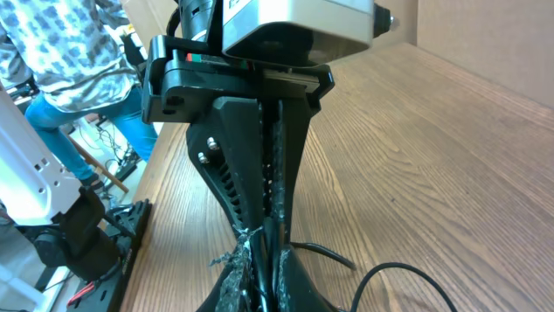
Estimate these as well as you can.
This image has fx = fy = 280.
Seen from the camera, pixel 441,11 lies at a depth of 67.8 cm.
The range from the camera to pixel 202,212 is 51.9 cm.
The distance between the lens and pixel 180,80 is 11.8 cm.
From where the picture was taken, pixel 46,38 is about 105.1 cm away.
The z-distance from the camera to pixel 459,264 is 32.5 cm.
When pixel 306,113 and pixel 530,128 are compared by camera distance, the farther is pixel 530,128.
